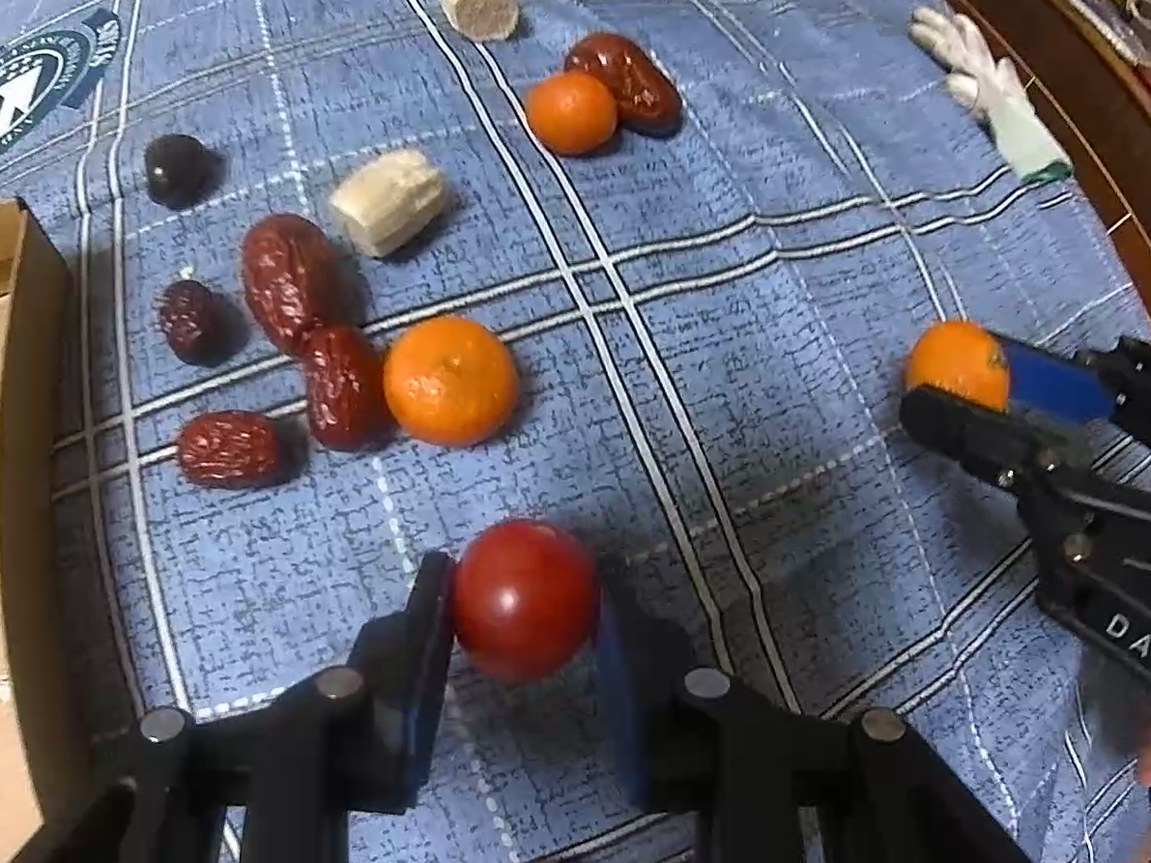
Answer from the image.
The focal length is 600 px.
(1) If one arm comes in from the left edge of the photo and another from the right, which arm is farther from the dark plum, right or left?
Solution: right
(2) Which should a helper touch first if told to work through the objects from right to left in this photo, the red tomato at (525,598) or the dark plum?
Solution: the red tomato
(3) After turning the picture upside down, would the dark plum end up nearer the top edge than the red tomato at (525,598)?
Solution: no
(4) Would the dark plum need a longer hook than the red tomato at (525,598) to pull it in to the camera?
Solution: yes
